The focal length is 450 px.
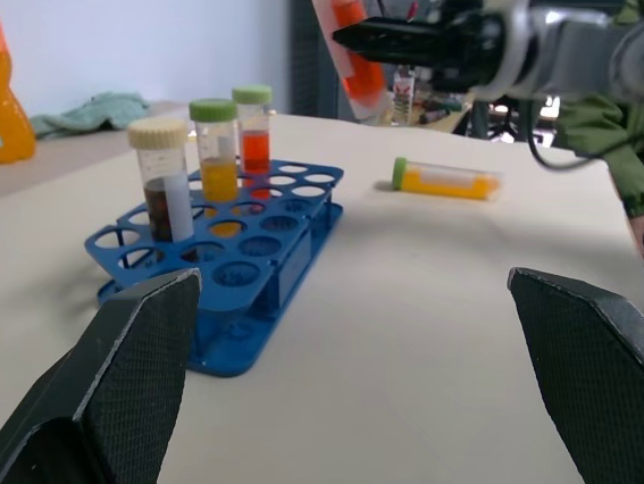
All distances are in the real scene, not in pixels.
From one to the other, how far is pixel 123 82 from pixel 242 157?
20.85 inches

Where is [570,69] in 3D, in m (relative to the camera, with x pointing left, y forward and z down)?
(-0.183, 0.331, -0.127)

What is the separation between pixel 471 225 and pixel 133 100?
628mm

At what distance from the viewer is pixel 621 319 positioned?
2.77 inches

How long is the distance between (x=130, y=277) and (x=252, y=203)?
0.125m

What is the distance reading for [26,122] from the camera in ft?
1.877

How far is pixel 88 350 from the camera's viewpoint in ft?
0.211

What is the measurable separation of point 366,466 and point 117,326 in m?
0.159

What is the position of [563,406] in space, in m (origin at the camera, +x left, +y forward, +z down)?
(-0.044, 0.081, 0.030)

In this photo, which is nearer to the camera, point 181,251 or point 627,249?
point 181,251

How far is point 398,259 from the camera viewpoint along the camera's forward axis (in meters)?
0.364

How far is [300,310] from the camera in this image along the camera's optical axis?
0.978 ft

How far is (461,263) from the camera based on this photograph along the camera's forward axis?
360 mm

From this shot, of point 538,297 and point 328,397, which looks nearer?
point 538,297

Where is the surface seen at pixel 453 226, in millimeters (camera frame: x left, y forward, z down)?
(-124, 426, -14)

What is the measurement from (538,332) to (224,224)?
0.840 feet

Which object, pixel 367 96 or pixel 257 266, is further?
pixel 367 96

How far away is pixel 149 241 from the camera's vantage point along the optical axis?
0.942 ft

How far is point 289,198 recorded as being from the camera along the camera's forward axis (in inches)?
14.11

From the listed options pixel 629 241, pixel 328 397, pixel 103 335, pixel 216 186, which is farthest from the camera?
pixel 629 241

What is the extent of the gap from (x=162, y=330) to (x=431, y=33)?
12.04 inches

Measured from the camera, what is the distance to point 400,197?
489mm

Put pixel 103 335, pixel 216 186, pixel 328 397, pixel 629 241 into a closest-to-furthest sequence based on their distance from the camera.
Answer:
pixel 103 335 < pixel 328 397 < pixel 216 186 < pixel 629 241
